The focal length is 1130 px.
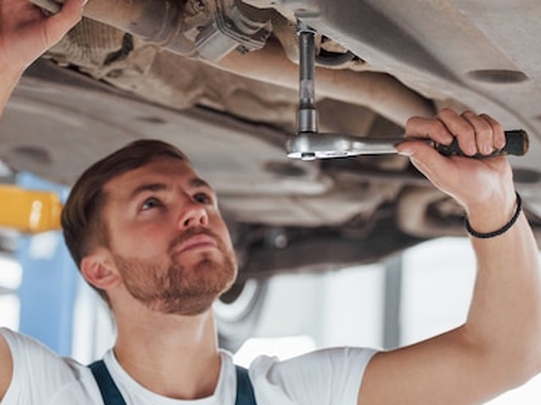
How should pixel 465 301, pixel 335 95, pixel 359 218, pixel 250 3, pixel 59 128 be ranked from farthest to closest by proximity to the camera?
pixel 465 301 → pixel 359 218 → pixel 59 128 → pixel 335 95 → pixel 250 3

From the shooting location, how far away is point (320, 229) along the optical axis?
286 cm

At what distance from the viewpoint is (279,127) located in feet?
6.80

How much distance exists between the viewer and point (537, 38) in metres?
1.21

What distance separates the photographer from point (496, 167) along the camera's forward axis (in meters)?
1.58

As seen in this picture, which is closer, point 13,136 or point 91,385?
point 91,385

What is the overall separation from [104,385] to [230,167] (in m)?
0.59

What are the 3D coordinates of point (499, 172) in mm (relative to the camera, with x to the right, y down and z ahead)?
(322, -43, 1585)

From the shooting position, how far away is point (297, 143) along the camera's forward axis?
1.35 m

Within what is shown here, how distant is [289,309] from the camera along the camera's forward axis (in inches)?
502

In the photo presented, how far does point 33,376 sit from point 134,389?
177mm

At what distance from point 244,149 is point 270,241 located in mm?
862

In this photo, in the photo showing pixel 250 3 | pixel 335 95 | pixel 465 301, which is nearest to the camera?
pixel 250 3

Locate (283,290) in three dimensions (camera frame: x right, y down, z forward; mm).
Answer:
(145, 989, 12704)

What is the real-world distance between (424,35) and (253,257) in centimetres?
166

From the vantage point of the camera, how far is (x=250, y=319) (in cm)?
326

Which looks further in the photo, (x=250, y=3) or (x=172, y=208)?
(x=172, y=208)

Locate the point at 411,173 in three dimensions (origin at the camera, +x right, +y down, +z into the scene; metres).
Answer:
(0.28, -0.06, 2.26)

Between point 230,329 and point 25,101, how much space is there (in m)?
1.40

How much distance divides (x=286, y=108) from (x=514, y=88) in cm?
64

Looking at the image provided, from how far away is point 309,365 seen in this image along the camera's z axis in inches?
74.3

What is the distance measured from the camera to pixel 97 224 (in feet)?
6.43
